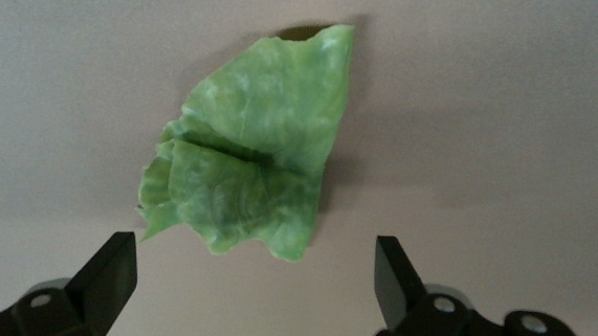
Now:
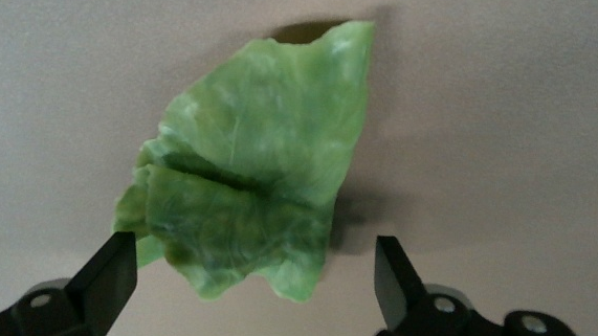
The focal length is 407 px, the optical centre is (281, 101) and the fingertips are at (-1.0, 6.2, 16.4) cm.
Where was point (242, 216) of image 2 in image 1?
[248, 182]
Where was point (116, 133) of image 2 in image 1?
[144, 115]
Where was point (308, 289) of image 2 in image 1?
[300, 249]
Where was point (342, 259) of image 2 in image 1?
[329, 220]
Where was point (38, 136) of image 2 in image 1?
[77, 118]
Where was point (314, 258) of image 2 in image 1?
[306, 219]
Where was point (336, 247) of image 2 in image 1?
[324, 210]
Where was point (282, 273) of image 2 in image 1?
[278, 235]
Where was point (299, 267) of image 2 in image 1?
[292, 228]
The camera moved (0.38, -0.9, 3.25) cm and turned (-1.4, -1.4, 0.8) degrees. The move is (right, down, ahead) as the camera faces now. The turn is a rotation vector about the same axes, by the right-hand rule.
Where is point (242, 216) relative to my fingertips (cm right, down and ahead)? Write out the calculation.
Match in image 1: (248, 182)
Lens distortion: small
Without the rotation = (248, 182) rotated by (1.4, 1.4, -0.8) degrees = (259, 172)
Disparity in y = 172 − 216 = -44 px
Pixels from centre = 172 − 101 = 71 px
Depth = (focal length × move down − pixels from centre × move ahead) ÷ disparity = (407 × (-0.9) − 71 × 3.25) ÷ (-44) = (-366.3 − 230.75) ÷ (-44) = -597.05 ÷ (-44) = 13.6 cm
Right of the camera = (x − centre x) × depth ÷ focal length = (242 − 281) × 13.6 ÷ 407 = -1.3 cm
Down from the camera = (y − centre y) × depth ÷ focal length = (216 − 101) × 13.6 ÷ 407 = 3.8 cm
Offset = (right, down, depth) − fingertips = (-1.3, 3.8, 13.6) − (-1.0, 6.2, 16.4) = (-0.3, -2.4, -2.8) cm
Between the fingers? no
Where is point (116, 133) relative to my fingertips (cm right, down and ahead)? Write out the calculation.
Match in image 1: (144, 115)
Lens distortion: small
Without the rotation = (144, 115) rotated by (1.4, 1.4, -0.8) degrees = (155, 107)
Disparity in x = 155 − 116 = 39 px
Pixels from centre = 155 − 281 = -126 px
Depth = (focal length × move right − pixels from centre × move ahead) ÷ disparity = (407 × 0.38 − (-126) × 3.25) ÷ 39 = (154.66 − (-409.5)) ÷ 39 = 564.16 ÷ 39 = 14.5 cm
Right of the camera = (x − centre x) × depth ÷ focal length = (116 − 281) × 14.5 ÷ 407 = -5.9 cm
Down from the camera = (y − centre y) × depth ÷ focal length = (133 − 101) × 14.5 ÷ 407 = 1.1 cm
Offset = (right, down, depth) − fingertips = (-5.9, 1.1, 14.5) − (-1.0, 6.2, 16.4) = (-4.9, -5.1, -1.9) cm
Between the fingers? no
